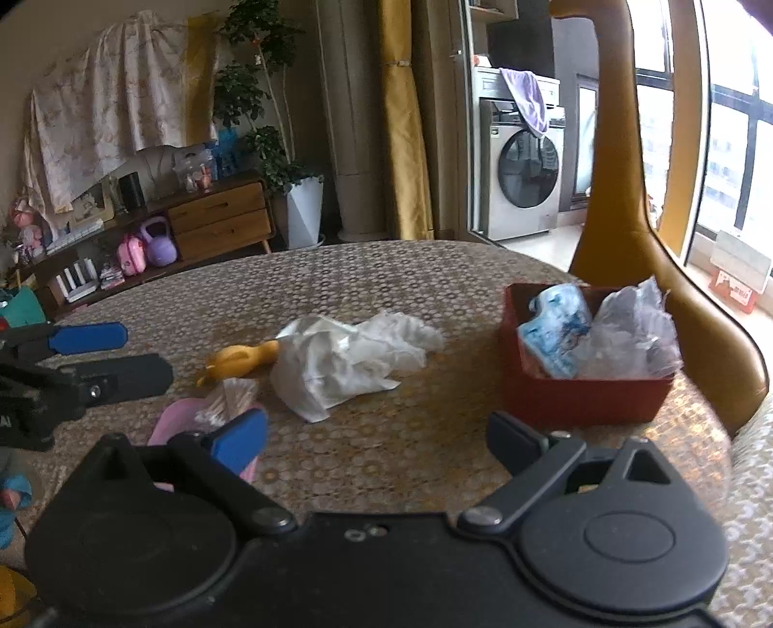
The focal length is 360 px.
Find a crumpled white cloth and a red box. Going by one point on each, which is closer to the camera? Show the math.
Crumpled white cloth: at (348, 357), depth: about 37.6 cm
Red box: at (579, 395), depth: about 29.6 cm
Comparison: 29.6 < 37.6
Closer: red box
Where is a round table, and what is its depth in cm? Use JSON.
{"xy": [386, 270], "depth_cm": 62.5}
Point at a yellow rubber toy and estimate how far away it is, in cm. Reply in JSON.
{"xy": [237, 360], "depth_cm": 41.2}
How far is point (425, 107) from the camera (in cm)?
144.9
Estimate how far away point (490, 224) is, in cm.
183.9
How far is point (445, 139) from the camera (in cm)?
150.3
